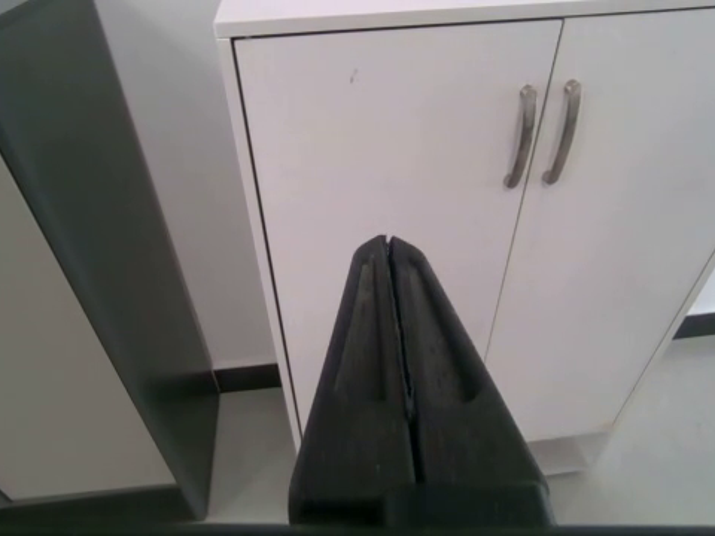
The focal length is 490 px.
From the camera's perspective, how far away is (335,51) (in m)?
0.27

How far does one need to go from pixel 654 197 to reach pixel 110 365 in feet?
1.50

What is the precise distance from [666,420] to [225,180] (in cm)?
68.5

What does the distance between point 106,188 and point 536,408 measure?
1.599 feet

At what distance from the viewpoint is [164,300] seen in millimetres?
539

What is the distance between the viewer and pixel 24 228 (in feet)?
1.05

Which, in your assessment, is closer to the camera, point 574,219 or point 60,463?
point 574,219

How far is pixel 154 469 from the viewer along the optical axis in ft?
1.69

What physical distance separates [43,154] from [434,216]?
0.27m

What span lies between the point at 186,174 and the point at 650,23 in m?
0.43

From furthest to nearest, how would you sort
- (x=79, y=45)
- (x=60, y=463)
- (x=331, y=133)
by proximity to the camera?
(x=60, y=463) > (x=79, y=45) > (x=331, y=133)

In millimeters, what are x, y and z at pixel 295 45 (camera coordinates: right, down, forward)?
(-34, -122, 270)

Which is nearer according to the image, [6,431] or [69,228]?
[69,228]

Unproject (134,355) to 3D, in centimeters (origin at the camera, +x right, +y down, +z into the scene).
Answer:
(-20.4, 8.0, 44.3)

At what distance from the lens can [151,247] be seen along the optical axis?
511mm

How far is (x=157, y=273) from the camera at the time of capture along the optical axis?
525 mm

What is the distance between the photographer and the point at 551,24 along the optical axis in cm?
28.4

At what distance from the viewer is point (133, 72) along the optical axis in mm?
460

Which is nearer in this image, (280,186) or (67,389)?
(280,186)

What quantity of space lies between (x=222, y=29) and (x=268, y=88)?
0.04 meters

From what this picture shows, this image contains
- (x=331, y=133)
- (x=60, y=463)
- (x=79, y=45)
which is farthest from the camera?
(x=60, y=463)

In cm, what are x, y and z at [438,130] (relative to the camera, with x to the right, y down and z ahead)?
(5.1, -8.7, 31.3)

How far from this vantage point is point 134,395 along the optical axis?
0.44 m
